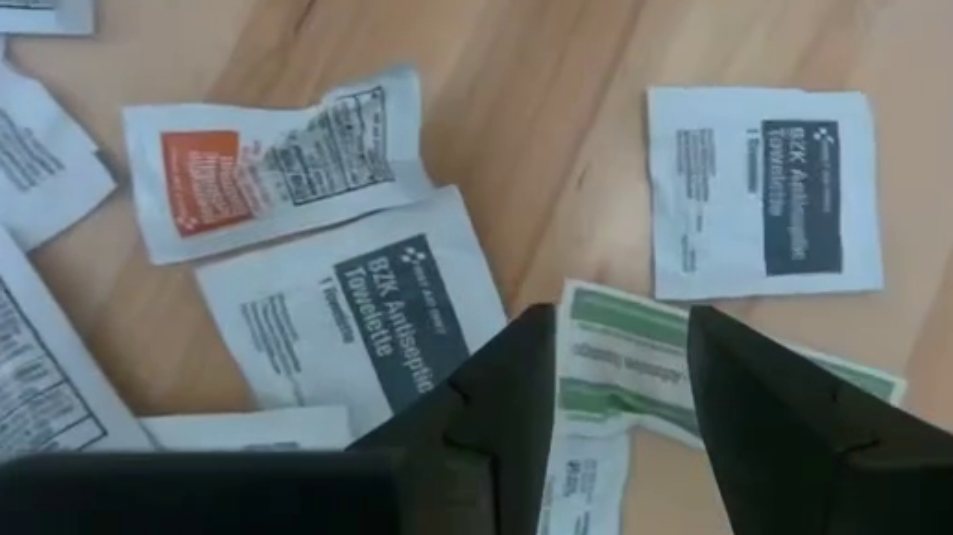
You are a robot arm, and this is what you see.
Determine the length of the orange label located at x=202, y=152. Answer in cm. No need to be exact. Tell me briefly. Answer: My estimate is 2 cm.
